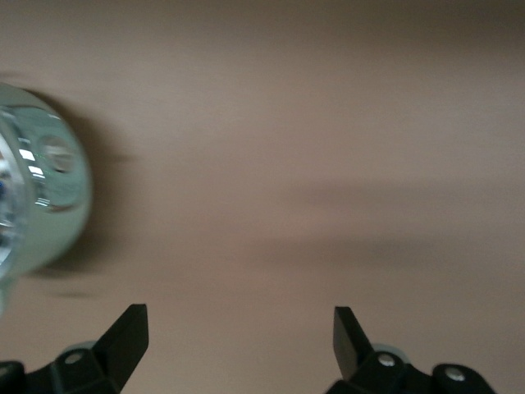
Up or down from the gripper's aim in the wrist cam: how far to the spot at pixel (38, 205) (cm)? -> Up: 3.1 centimeters
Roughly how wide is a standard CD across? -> A standard CD is about 12 centimetres across.
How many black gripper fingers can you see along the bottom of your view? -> I can see two black gripper fingers.
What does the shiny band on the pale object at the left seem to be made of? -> Chrome-like metal or shiny plastic
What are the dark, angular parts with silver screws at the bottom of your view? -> They look like the fingers of my own gripper.
How far left or right should I steer the arm to line up with the spot at pixel (38, 205) (cm)? -> Left: 23.2 centimeters
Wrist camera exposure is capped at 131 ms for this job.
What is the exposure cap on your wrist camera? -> 131 ms
